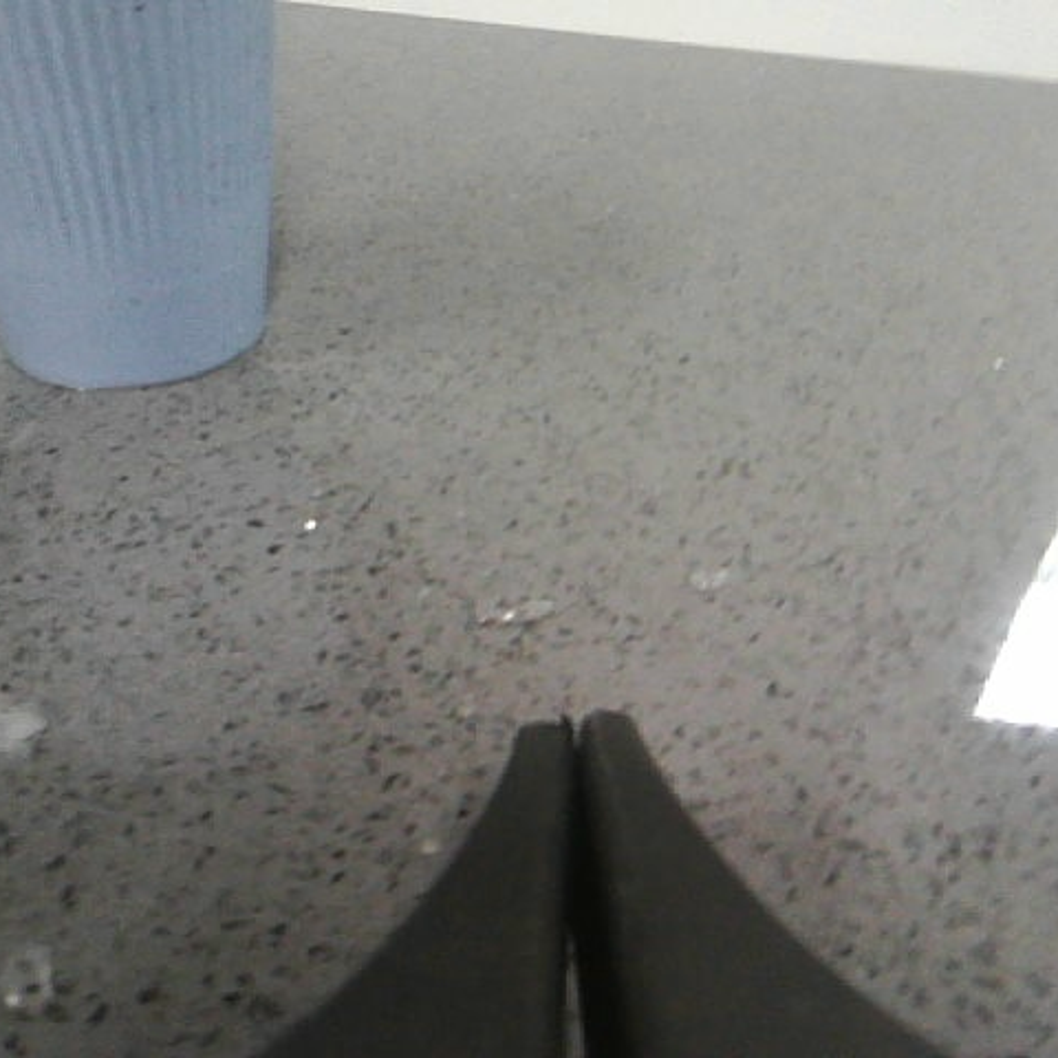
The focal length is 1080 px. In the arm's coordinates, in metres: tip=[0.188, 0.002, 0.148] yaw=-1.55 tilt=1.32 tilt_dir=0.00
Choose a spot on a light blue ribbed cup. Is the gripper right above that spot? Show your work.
Light blue ribbed cup: pixel (95, 133)
Going straight down, the gripper lands at: (572, 983)
Error right in the picture ≈ -0.086 m
Error up in the picture ≈ 0.122 m
Picture right, in the arm's axes = (cos(yaw), sin(yaw)) = (cos(-1.55), sin(-1.55)) = (0.021, -1.000)
Picture up, in the arm's axes = (-sin(yaw), cos(yaw)) = (1.000, 0.021)
Move = error right × picture right + error up × picture up = -0.086 × (0.021, -1.000) + 0.122 × (1.000, 0.021) = (0.120, 0.089) m
Target = tip + move = (0.188, 0.002) + (0.120, 0.089) = (0.308, 0.091) m
Distance to move = √(0.120² + 0.089²) = 0.149 m
Lined up (within 0.02 m)? 0.149 ≥ 0.02, so no
